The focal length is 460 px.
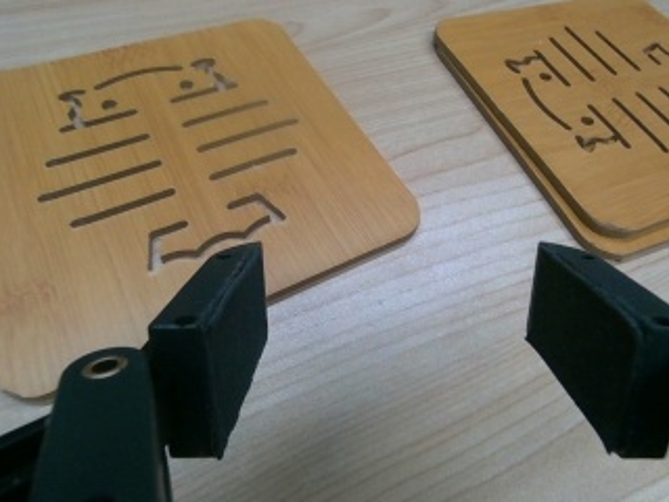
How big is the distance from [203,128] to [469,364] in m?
0.13

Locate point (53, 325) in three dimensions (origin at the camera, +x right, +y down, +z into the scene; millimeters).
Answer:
(-81, 21, 134)

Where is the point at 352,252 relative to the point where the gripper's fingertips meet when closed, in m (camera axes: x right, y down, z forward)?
(-0.008, -0.007, 0.041)

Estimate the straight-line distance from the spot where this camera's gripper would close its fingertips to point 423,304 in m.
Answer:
0.04

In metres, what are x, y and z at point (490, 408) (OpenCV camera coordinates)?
(0.046, 0.047, 0.131)

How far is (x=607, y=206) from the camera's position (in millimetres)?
169

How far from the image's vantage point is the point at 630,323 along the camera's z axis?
0.07 metres

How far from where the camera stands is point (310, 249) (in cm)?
15.3

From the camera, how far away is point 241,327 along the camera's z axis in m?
0.08

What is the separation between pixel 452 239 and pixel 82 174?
134 millimetres

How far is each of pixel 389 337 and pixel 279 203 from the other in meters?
0.06

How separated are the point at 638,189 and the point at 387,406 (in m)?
0.13

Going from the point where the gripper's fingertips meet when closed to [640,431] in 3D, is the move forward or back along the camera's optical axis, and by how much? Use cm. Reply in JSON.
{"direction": "back", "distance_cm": 4.5}

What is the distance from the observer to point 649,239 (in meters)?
0.17

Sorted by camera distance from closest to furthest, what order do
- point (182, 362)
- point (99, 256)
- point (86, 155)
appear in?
point (182, 362) → point (99, 256) → point (86, 155)

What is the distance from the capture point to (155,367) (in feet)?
0.23

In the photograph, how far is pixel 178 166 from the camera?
16.9 cm

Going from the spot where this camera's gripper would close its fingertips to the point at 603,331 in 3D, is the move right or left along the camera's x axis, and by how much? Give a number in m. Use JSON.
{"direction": "right", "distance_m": 0.030}

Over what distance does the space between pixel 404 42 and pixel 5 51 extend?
0.18 meters

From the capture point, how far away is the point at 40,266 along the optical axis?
143 mm

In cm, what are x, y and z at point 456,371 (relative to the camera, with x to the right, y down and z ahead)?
(3.7, 3.7, 13.7)

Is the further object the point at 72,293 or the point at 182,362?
the point at 72,293

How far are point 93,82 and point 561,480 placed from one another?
22.0 centimetres

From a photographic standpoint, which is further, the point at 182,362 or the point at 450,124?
the point at 450,124

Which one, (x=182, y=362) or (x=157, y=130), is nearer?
(x=182, y=362)

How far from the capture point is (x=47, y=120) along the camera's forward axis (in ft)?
0.58

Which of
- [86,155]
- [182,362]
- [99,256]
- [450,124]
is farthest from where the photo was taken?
[450,124]
